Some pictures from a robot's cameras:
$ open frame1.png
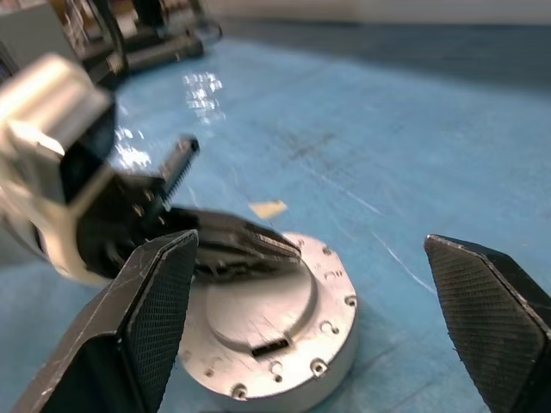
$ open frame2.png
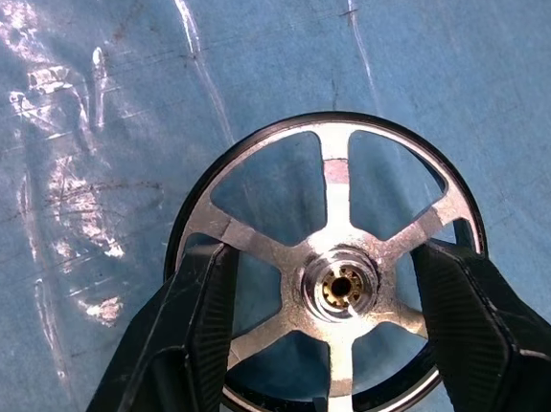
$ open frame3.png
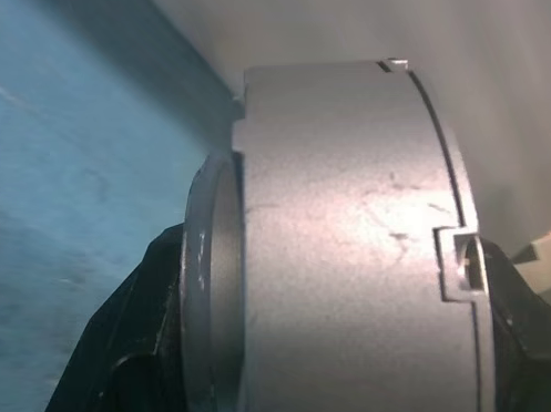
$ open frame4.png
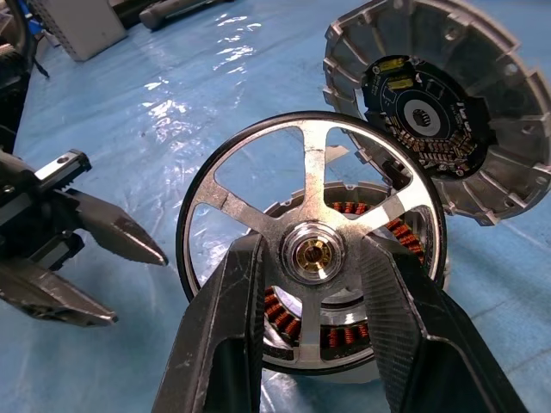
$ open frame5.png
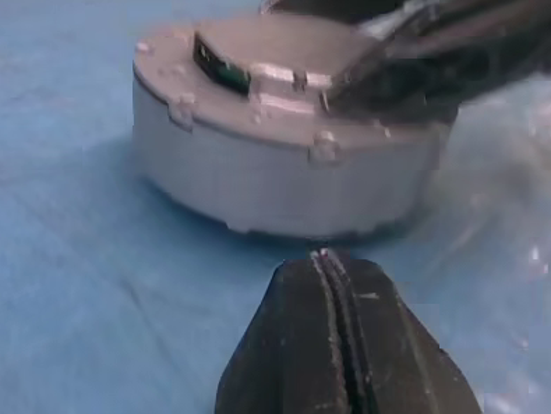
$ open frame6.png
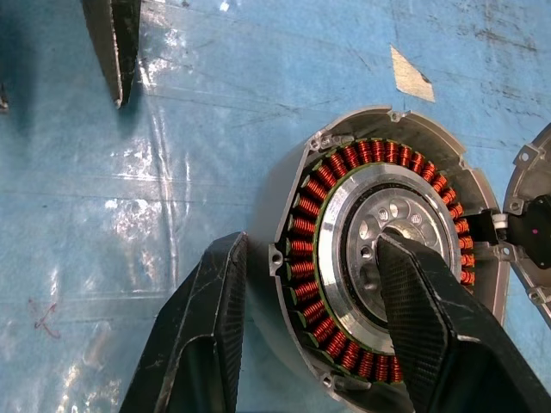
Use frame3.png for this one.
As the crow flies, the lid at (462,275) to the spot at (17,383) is 13.0 centimeters.
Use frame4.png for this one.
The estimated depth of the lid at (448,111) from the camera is 11.2 centimeters.
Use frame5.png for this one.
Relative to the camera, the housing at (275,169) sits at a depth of 12.7 centimeters.
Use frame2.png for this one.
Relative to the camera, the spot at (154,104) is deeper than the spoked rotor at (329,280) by 2.2 centimeters.
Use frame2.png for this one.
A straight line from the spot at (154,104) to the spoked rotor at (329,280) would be 7.1 centimeters long.
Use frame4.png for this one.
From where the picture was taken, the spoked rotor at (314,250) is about 9.7 centimeters away.
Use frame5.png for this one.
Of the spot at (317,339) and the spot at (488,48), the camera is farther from the spot at (488,48).
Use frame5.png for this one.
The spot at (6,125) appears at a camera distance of 18.0 centimeters.
